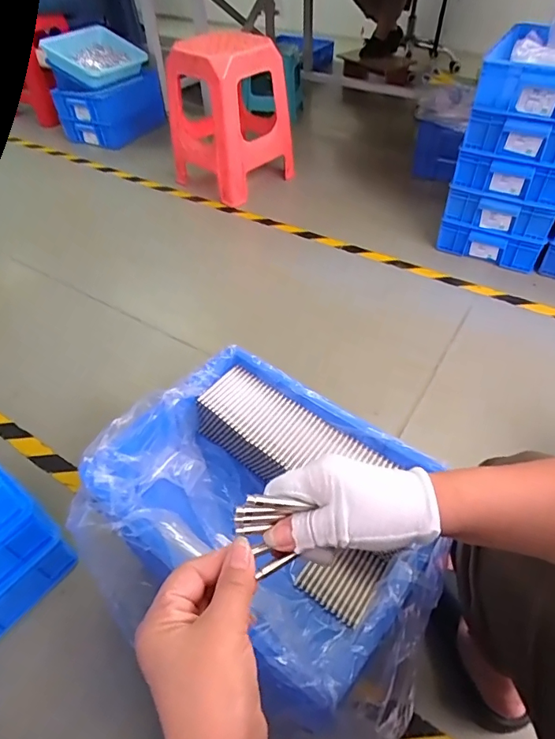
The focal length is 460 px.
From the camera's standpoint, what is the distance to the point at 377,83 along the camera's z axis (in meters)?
1.955

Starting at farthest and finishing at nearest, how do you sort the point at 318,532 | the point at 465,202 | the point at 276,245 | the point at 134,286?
1. the point at 134,286
2. the point at 276,245
3. the point at 465,202
4. the point at 318,532

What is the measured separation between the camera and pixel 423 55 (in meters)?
2.239

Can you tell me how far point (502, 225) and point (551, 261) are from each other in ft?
0.553

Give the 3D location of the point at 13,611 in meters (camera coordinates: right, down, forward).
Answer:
(-0.430, 0.396, 0.749)

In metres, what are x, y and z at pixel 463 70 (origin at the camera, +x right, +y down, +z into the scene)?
(0.932, -1.495, 2.293)

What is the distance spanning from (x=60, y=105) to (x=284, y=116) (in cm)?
99.7

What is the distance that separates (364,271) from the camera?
4.633 ft

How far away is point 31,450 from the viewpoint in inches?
38.55

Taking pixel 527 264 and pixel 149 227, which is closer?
pixel 527 264

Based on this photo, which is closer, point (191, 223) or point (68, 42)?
point (191, 223)

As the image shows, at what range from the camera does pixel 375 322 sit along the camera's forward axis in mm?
1467

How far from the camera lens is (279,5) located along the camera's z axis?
2053 mm

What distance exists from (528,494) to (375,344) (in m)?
1.208

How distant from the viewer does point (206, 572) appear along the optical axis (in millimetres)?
301

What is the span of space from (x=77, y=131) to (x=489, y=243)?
5.521 feet

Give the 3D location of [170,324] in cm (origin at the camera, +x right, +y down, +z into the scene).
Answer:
(-38.7, -16.1, 166.3)

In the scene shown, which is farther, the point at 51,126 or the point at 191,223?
the point at 51,126

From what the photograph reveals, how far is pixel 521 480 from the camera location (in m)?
0.327

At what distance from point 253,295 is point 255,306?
35mm

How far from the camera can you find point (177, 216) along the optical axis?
5.323 ft

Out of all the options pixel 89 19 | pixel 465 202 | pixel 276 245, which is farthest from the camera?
pixel 89 19

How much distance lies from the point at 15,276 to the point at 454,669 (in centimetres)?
147.1
